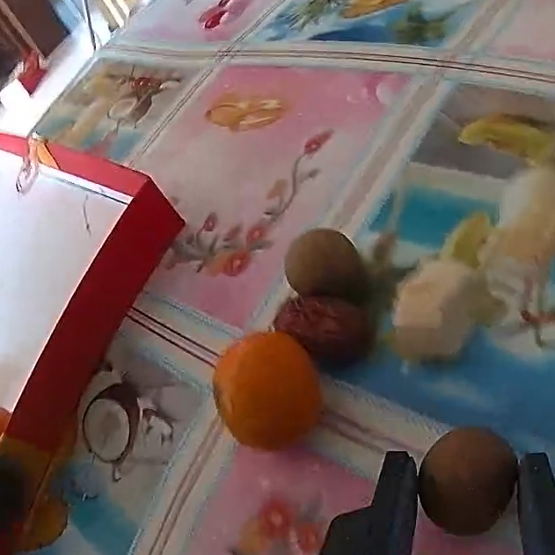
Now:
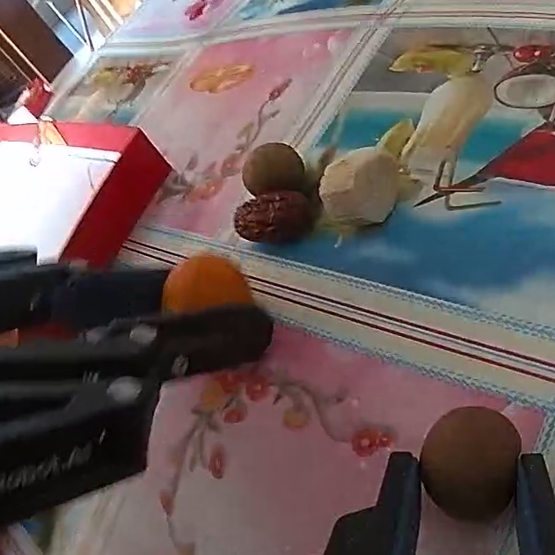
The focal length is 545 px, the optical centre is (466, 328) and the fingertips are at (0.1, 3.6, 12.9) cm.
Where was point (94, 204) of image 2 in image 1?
[98, 260]
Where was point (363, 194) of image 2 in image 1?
[449, 330]
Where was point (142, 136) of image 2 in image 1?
[152, 184]
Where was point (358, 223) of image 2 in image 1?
[434, 356]
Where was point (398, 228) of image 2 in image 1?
[480, 363]
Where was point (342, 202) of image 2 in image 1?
[424, 339]
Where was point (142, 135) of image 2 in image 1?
[153, 183]
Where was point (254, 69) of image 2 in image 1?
[285, 107]
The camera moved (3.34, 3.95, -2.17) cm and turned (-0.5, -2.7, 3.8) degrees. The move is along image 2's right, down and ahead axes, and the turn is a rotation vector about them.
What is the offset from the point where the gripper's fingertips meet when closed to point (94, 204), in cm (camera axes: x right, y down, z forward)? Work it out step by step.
Match in image 1: (98, 260)
Lens distortion: too large to triangulate
Depth ≈ 19.0 cm
Right of the camera ≈ -16.0 cm
Down from the camera ≈ -5.4 cm
Offset = (right, down, depth) − fingertips = (-16.0, -5.4, 19.0) − (0.1, 3.6, 12.9) = (-16.1, -9.0, 6.1) cm
Would closing now pinch that exact spot? no
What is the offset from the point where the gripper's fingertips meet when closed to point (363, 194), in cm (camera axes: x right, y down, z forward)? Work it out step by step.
Match in image 1: (449, 330)
Lens distortion: small
With the camera's turn undone = (449, 330) rotated by (0.5, 2.7, -3.8) degrees = (475, 326)
Disparity in y = 326 − 194 = 132 px
Pixels from centre = 326 − 328 = -2 px
Depth = (focal length × move down − pixels from centre × move ahead) ÷ disparity = (545 × 3.95 − (-2) × (-2.17)) ÷ 132 = (2152.75 − 4.34) ÷ 132 = 2148.41 ÷ 132 = 16.3 cm
Right of the camera ≈ -3.2 cm
Down from the camera ≈ -4.1 cm
Offset = (right, down, depth) − fingertips = (-3.2, -4.1, 16.3) − (0.1, 3.6, 12.9) = (-3.3, -7.7, 3.4) cm
Would closing now pinch that exact spot? no
